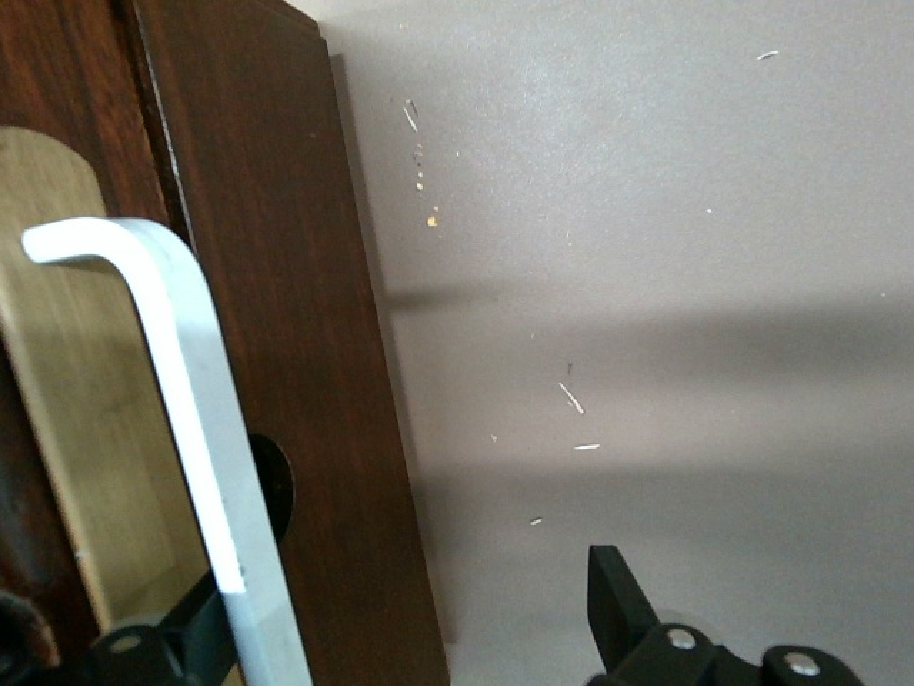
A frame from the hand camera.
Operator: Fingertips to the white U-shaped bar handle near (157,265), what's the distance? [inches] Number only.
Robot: 4.3
